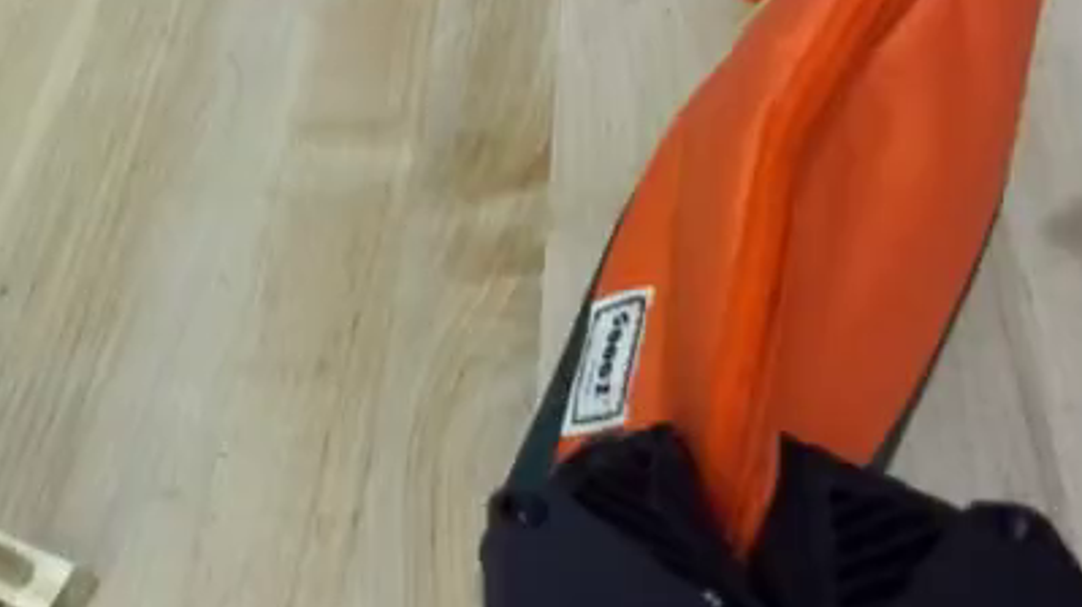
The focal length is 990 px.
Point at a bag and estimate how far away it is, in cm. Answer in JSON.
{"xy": [793, 253], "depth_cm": 19.6}
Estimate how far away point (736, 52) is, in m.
0.214
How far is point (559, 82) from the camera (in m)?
0.341
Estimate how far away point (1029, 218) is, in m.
0.294
